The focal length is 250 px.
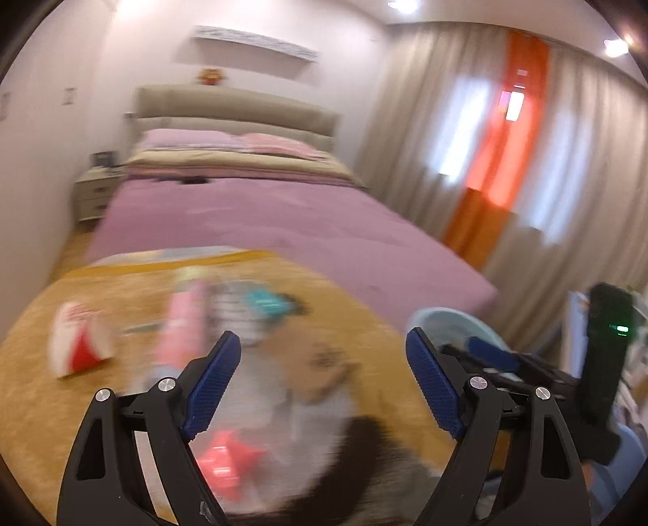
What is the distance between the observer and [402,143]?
211.6 centimetres

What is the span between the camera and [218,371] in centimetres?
8.8

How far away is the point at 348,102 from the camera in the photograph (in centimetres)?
226.1

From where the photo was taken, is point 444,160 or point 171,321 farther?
point 444,160

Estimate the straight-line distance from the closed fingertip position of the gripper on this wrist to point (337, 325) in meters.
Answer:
0.194

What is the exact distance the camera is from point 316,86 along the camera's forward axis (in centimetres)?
200.8

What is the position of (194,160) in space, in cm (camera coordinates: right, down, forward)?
(-77.4, -64.1, 123.8)

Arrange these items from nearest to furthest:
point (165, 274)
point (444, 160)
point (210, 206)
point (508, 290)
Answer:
point (165, 274), point (210, 206), point (508, 290), point (444, 160)

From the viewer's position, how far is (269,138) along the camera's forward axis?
161.7 centimetres

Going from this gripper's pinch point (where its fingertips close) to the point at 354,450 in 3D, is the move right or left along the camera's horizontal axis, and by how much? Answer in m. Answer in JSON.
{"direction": "right", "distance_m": 0.029}

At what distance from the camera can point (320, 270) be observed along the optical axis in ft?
2.625

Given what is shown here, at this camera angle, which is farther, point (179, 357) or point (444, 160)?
point (444, 160)

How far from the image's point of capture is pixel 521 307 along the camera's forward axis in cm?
138.2

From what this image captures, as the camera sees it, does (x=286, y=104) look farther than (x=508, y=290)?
Yes

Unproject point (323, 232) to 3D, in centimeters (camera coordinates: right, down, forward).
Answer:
(-0.3, -15.6, 106.1)

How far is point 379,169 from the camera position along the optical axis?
2432 mm

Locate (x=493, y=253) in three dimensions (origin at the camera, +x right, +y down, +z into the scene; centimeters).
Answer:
(128.3, -11.7, 157.3)

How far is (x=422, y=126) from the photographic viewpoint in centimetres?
189.8

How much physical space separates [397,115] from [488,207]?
4.326 ft

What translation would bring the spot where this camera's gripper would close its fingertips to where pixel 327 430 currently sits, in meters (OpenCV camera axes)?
(0.003, 0.120, 0.071)

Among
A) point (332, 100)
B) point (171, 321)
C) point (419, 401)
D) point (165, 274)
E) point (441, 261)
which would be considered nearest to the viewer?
point (171, 321)

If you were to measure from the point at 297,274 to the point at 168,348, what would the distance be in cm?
23.1

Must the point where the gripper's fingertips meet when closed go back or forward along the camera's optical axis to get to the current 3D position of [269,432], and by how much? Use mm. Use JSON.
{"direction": "forward", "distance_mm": 56}

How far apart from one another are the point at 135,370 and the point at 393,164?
2520 millimetres

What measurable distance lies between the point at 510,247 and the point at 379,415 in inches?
71.05

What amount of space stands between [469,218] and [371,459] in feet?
6.296

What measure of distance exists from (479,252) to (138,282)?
6.707 ft
